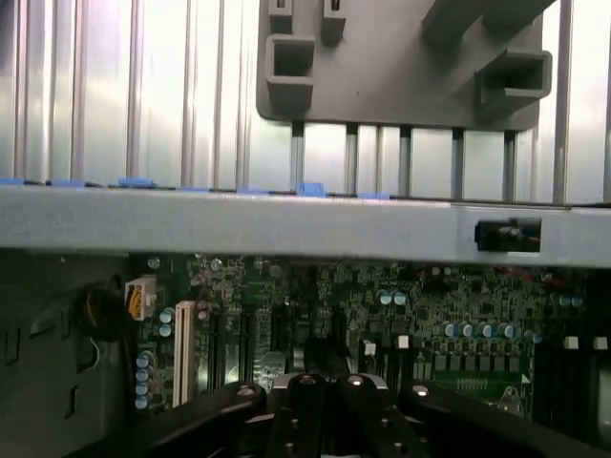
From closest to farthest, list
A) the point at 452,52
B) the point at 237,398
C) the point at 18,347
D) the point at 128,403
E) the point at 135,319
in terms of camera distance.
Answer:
the point at 237,398 → the point at 18,347 → the point at 135,319 → the point at 128,403 → the point at 452,52

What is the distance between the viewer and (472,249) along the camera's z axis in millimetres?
107

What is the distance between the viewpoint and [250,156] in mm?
271

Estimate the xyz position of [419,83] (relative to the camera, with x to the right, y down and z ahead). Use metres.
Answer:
(0.083, -0.109, 0.271)

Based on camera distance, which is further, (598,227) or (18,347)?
(18,347)

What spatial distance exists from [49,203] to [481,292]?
251 mm

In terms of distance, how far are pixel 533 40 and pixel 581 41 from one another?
4.1 centimetres

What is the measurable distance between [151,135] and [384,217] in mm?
219

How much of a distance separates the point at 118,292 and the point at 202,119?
0.431 ft

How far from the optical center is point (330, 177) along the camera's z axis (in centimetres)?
27.3

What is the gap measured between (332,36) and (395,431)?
259 mm

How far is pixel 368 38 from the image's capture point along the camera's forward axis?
0.882 ft

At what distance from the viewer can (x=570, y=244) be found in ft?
0.35

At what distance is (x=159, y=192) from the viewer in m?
0.10

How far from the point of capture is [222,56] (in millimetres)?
269

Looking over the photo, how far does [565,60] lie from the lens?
0.28 m

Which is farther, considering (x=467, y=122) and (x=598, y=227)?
(x=467, y=122)

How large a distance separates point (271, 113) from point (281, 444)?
0.23 m

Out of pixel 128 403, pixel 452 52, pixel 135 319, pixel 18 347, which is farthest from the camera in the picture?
pixel 452 52

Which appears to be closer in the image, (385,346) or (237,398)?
(237,398)

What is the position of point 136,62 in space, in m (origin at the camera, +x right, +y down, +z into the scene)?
(-0.120, -0.122, 0.266)

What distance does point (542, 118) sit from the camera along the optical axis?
28.1cm

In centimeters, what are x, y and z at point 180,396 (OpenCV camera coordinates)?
(-8.0, 10.6, 24.2)
